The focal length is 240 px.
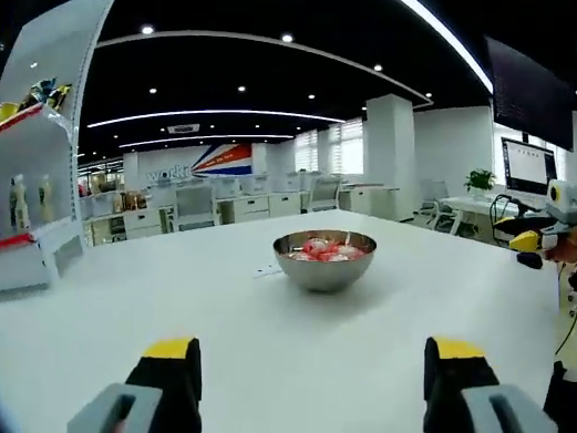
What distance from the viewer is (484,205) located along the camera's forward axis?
1620 mm

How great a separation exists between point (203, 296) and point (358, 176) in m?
5.639

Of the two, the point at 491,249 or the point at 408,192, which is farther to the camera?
the point at 408,192

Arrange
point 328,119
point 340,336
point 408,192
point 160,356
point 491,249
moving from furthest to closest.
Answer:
point 328,119, point 408,192, point 491,249, point 340,336, point 160,356

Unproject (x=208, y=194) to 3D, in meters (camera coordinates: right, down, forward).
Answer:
(-0.798, -0.225, 2.237)

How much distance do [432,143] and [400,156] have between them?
1.238m

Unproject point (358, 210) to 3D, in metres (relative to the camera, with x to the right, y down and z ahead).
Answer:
(0.959, -0.082, 3.126)

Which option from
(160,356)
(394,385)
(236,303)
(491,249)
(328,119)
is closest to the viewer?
(160,356)

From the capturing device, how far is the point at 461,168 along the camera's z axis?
3752mm

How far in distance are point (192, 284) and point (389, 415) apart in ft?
1.497

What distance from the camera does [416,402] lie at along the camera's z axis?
15.7 centimetres

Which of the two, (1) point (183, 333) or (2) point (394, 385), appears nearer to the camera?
(2) point (394, 385)

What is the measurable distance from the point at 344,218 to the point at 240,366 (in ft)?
3.089

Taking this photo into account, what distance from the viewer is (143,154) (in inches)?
234.65

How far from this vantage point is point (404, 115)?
3882 mm

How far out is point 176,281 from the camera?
1.605 feet

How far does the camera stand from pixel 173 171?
6.430 meters

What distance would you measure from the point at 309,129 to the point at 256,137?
5.148ft

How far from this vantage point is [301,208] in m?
2.858

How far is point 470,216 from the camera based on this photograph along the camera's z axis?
2.057m

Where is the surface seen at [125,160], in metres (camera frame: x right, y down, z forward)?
(-5.127, -1.813, 5.860)

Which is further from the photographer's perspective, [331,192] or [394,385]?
[331,192]

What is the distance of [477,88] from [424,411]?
495.1 cm
